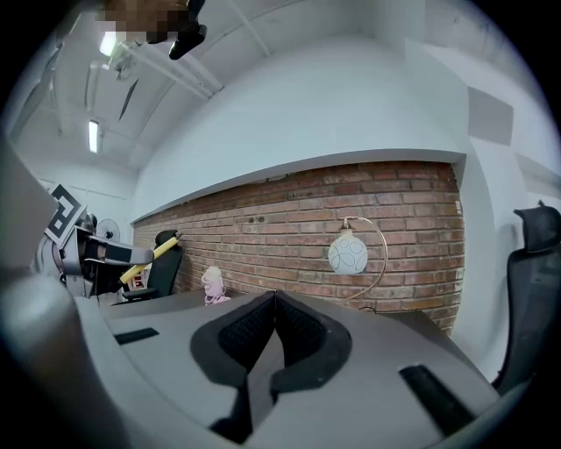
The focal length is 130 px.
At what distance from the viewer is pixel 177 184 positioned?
97.3 centimetres

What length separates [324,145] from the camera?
0.486 meters

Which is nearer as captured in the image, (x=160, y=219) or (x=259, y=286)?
(x=259, y=286)

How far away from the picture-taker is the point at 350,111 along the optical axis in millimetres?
445

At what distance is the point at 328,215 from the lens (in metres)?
0.592

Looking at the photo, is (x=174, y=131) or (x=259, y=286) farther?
(x=174, y=131)

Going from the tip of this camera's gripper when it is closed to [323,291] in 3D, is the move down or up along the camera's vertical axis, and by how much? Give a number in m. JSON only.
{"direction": "down", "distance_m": 0.243}

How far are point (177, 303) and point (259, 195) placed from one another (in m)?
0.726

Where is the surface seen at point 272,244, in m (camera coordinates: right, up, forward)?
(-0.034, -0.091, 0.697)

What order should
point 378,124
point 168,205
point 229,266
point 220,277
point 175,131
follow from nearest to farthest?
point 378,124
point 220,277
point 229,266
point 168,205
point 175,131

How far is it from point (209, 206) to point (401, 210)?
1.185m

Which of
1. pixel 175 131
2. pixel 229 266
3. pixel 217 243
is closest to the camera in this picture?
pixel 229 266

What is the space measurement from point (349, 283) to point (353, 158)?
539 mm

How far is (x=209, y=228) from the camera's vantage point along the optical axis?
36.78 inches

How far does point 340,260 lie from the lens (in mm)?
377

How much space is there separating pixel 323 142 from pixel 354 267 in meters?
0.500

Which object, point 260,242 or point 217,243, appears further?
point 217,243

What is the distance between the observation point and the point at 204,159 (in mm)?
827

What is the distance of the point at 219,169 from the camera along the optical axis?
0.739 meters

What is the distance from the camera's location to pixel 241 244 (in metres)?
0.785

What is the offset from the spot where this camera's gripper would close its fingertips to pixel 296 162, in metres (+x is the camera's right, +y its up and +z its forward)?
(0.087, 0.337, 0.440)

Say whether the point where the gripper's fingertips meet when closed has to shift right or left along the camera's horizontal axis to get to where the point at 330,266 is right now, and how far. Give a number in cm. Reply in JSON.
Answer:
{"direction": "right", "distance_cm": 23.8}

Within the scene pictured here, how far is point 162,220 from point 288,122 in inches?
72.15

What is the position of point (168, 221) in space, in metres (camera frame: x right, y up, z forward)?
(-1.298, 0.068, 1.305)

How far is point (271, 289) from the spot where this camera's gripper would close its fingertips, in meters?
0.627

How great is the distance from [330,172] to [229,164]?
1.852 feet

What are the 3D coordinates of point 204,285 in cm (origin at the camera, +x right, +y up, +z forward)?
(-39.7, -31.4, 62.6)
